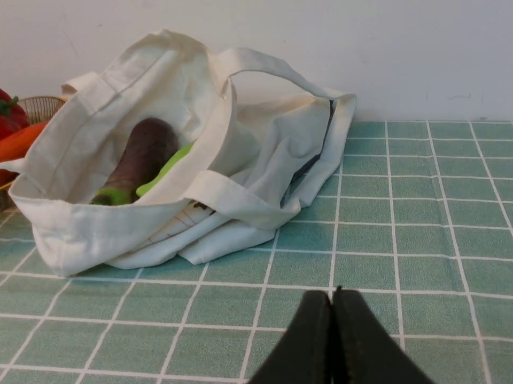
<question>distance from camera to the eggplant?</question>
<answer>42.4 cm.</answer>
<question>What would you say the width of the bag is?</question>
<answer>28.5 cm.</answer>
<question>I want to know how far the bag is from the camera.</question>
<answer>33.8 cm.</answer>
